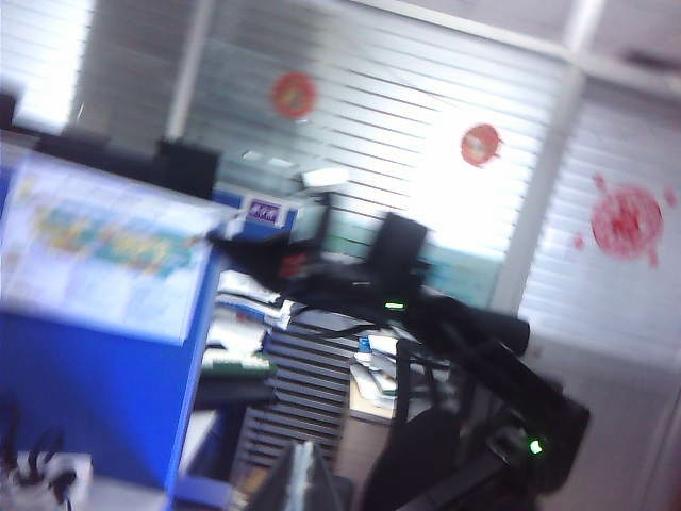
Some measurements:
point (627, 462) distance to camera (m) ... 1.81
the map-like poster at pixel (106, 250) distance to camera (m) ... 0.68
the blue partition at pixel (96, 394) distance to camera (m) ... 0.71
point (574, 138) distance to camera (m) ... 1.65
